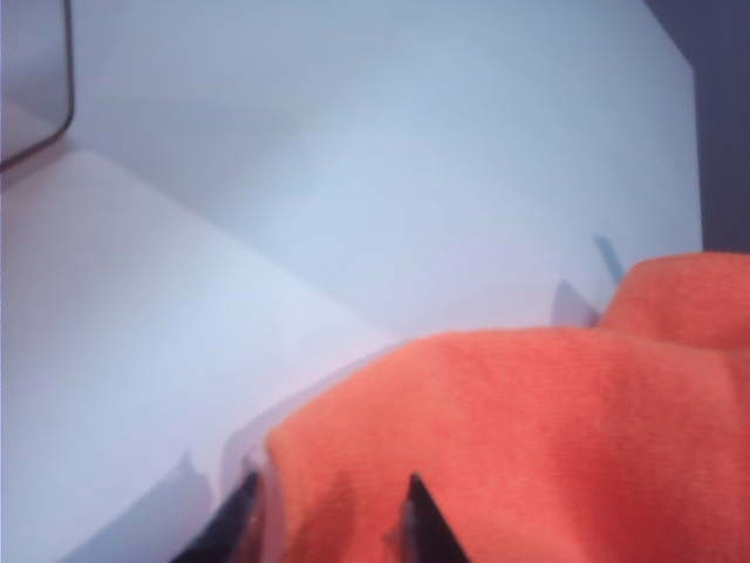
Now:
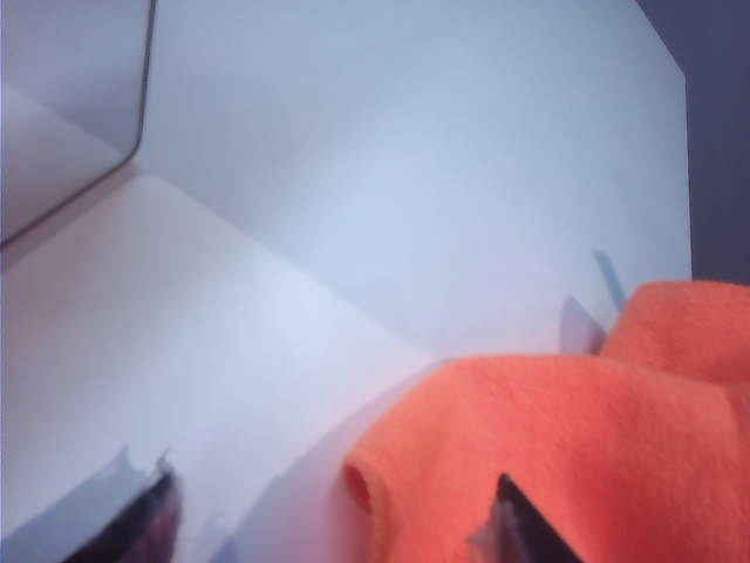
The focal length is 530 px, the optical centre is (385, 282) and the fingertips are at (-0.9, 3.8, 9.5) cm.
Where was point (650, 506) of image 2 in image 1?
[641, 484]
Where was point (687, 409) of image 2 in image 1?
[680, 377]
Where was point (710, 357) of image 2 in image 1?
[709, 329]
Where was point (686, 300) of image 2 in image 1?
[679, 274]
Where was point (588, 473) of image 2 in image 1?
[572, 453]
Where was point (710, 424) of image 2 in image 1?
[706, 391]
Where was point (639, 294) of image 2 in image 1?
[632, 272]
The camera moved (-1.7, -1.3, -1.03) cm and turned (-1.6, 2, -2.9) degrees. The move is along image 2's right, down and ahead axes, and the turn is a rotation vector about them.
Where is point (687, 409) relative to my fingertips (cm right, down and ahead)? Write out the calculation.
In image 1: (680, 377)
Lens distortion: small
Corrected for the turn = (680, 377) rotated by (1.6, -2, 2.9) degrees = (650, 374)
Parallax in x = 650 − 687 = -37 px
Pixels from centre = 650 − 385 = 265 px
Depth = (focal length × move right − pixels from centre × move ahead) / parallax = (530 × (-1.7) − 265 × (-1.03)) / (-37) = (-901 − (-272.95)) / (-37) = -628.05 / (-37) = 17.0 cm
Right of the camera = (x − centre x) × depth / focal length = (687 − 385) × 17.0 / 530 = 9.7 cm
Down from the camera = (y − centre y) × depth / focal length = (409 − 282) × 17.0 / 530 = 4.1 cm
Offset = (right, down, depth) − fingertips = (9.7, 4.1, 17.0) − (-0.9, 3.8, 9.5) = (10.6, 0.3, 7.5) cm
Would closing now pinch that exact spot? no
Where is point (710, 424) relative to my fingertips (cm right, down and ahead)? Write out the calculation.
In image 1: (706, 391)
Lens distortion: small
Corrected for the turn = (706, 391) rotated by (1.6, -2, 2.9) degrees = (674, 389)
Parallax in x = 674 − 710 = -36 px
Pixels from centre = 674 − 385 = 289 px
Depth = (focal length × move right − pixels from centre × move ahead) / parallax = (530 × (-1.7) − 289 × (-1.03)) / (-36) = (-901 − (-297.67)) / (-36) = -603.33 / (-36) = 16.8 cm
Right of the camera = (x − centre x) × depth / focal length = (710 − 385) × 16.8 / 530 = 10.3 cm
Down from the camera = (y − centre y) × depth / focal length = (424 − 282) × 16.8 / 530 = 4.5 cm
Offset = (right, down, depth) − fingertips = (10.3, 4.5, 16.8) − (-0.9, 3.8, 9.5) = (11.2, 0.7, 7.3) cm
Would closing now pinch that exact spot? no
